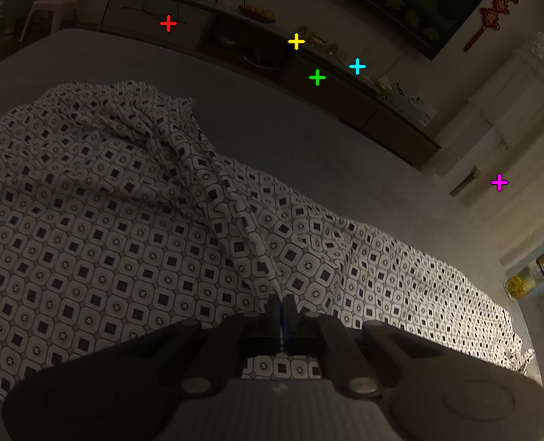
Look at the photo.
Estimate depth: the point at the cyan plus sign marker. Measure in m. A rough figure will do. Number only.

1.5

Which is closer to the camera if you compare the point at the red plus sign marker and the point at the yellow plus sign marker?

point at the red plus sign marker

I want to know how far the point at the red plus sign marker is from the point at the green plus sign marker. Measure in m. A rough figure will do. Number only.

0.9

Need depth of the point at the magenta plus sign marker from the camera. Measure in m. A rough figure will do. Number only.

1.6

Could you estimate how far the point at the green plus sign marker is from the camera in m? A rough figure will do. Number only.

1.4

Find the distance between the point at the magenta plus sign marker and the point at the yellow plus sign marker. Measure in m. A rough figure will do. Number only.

1.7

